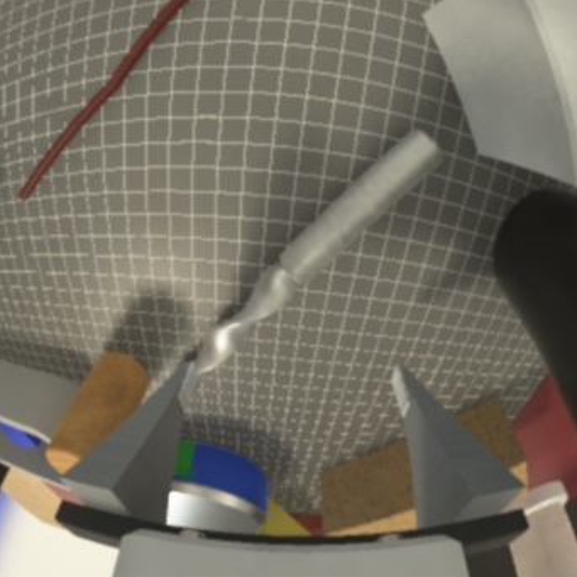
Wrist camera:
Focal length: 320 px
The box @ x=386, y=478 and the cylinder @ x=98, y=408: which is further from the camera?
box
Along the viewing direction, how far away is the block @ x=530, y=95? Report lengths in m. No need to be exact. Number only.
0.05
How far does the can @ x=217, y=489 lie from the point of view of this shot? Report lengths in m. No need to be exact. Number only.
0.13
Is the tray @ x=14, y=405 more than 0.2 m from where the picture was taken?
No
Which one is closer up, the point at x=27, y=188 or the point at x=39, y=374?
point at x=27, y=188
